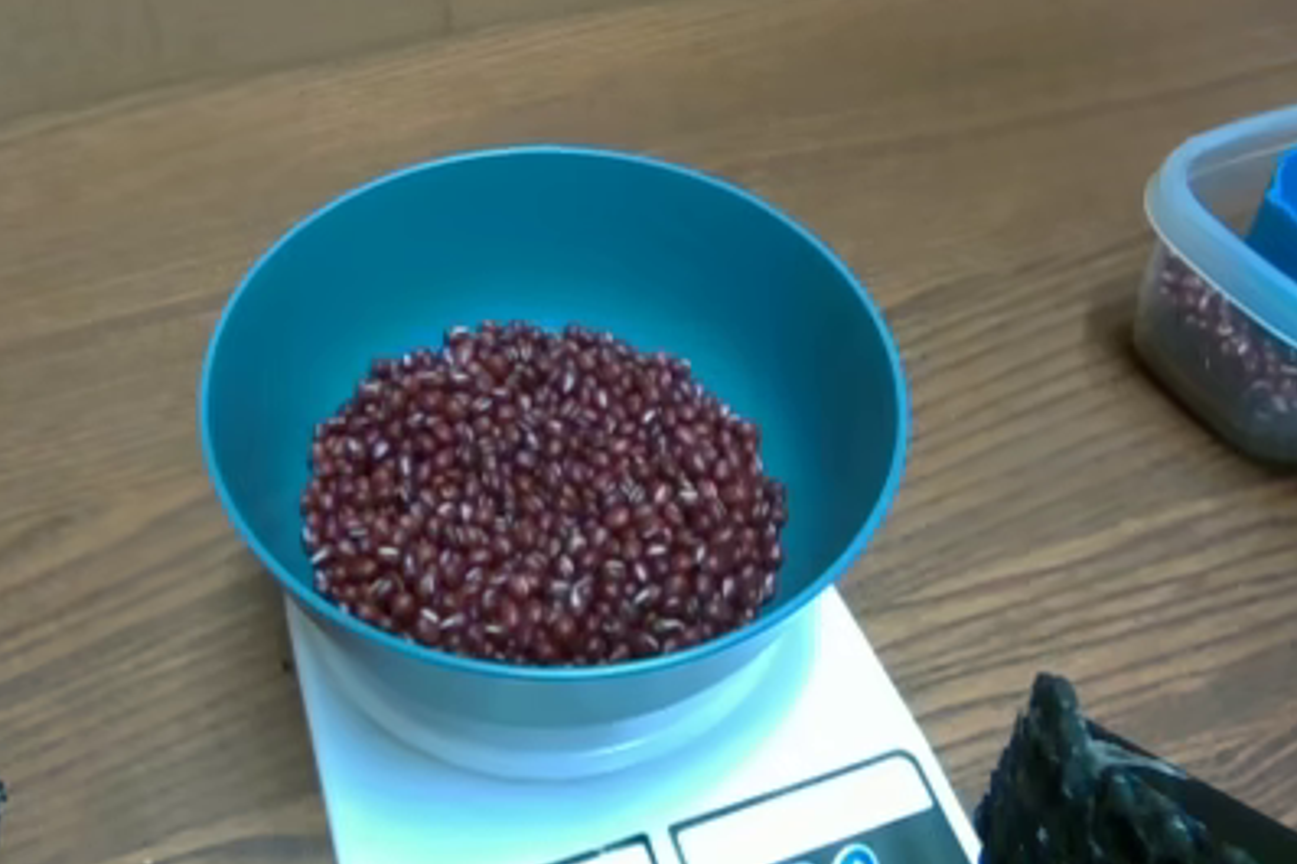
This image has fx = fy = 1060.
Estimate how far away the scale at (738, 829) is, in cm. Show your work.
True span ≈ 15.9 cm
Edges: (320, 780), (943, 780)
Span in the image = 943 - 320 = 623 px
Depth = focal length · true span / span in the image = 1060 · 15.9 / 623 = 27.1 cm
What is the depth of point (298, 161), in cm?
48.4
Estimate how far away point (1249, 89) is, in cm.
52.7
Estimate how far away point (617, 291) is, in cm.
32.9
